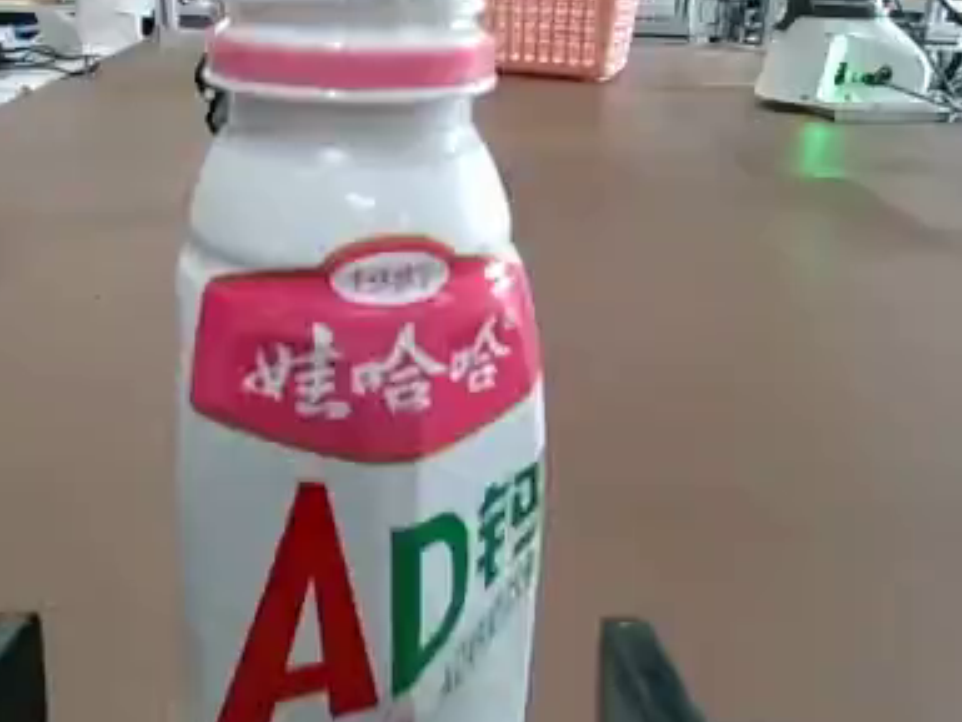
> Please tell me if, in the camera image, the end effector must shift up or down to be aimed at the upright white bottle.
Up
